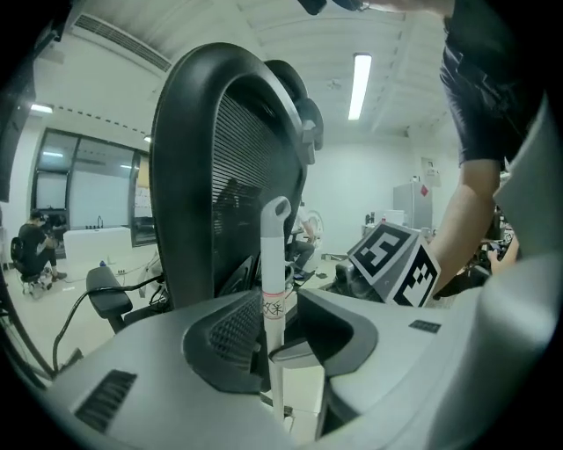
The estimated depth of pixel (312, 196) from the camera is 9 ft.
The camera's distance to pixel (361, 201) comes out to 8 ft.
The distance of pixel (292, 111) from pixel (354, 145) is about 10 ft.
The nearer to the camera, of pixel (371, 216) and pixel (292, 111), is pixel (292, 111).
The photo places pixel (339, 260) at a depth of 8 ft.
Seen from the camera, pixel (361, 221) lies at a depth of 8 ft.
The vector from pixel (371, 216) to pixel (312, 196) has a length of 4 ft.
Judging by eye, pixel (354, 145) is 8 ft from the camera.
